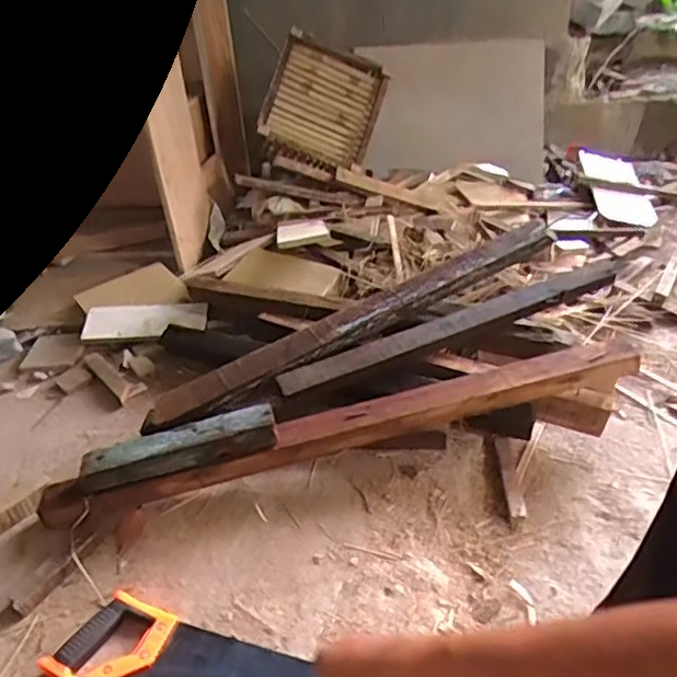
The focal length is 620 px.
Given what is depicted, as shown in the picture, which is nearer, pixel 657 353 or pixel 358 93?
pixel 657 353

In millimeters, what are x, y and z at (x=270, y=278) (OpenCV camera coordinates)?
(-159, -139, 1435)

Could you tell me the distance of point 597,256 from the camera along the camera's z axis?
1536mm

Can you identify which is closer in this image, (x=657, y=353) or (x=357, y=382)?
(x=357, y=382)

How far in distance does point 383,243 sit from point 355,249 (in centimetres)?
7.2

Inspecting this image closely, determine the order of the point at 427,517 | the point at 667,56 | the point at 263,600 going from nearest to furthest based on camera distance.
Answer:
the point at 263,600 < the point at 427,517 < the point at 667,56

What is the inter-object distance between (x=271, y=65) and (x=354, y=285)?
2.956 ft

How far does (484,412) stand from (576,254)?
0.673 meters

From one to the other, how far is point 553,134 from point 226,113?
1.103 meters

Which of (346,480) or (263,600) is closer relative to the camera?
(263,600)

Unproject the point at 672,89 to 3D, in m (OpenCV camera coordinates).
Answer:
(1.162, -0.868, 2.153)

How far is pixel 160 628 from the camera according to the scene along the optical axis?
2.582 ft

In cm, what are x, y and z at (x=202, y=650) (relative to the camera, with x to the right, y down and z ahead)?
(-17.0, 38.8, 77.0)

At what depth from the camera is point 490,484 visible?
0.992 m

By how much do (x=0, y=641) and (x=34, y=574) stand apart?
0.093 m

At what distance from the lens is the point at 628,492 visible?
982mm

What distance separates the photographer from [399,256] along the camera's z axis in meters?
1.363

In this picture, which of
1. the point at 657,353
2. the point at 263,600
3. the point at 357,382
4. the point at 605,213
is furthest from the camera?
the point at 605,213

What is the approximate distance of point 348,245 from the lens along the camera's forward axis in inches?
56.44

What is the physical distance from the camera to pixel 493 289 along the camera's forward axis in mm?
1314

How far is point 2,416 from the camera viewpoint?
47.30 inches

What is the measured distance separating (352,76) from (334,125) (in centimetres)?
14.8

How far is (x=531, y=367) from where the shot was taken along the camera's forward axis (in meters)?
0.992
